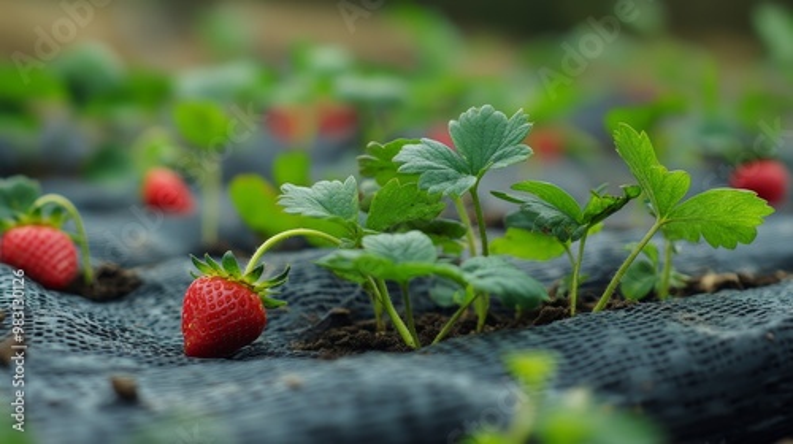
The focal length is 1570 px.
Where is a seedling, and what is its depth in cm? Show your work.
Pixel: (681, 213)
Edges: (617, 151), (755, 235)
Apparent size = √((755 − 617)² + (235 − 151)²) = 162 px
Actual size ≈ 5.8 cm
Distance = focal length × actual size ÷ apparent size = 1570 × 5.8 ÷ 162 = 56.2 cm
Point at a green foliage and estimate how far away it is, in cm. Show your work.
Pixel: (470, 154)
Edges: (400, 172), (530, 124)
Apparent size = √((530 − 400)² + (172 − 124)²) = 139 px
Actual size ≈ 4.9 cm
Distance = focal length × actual size ÷ apparent size = 1570 × 4.9 ÷ 139 = 55.3 cm
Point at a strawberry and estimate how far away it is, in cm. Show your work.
Pixel: (226, 308)
Edges: (187, 355), (259, 265)
Apparent size = √((259 − 187)² + (355 − 265)²) = 115 px
Actual size ≈ 4.2 cm
Distance = focal length × actual size ÷ apparent size = 1570 × 4.2 ÷ 115 = 57.3 cm
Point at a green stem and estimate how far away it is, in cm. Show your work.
Pixel: (283, 238)
Edges: (248, 262), (338, 238)
Apparent size = √((338 − 248)² + (262 − 238)²) = 93 px
Actual size ≈ 3.3 cm
Distance = focal length × actual size ÷ apparent size = 1570 × 3.3 ÷ 93 = 55.7 cm
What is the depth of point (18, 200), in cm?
66.9
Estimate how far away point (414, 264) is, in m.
0.509
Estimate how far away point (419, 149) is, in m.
0.553
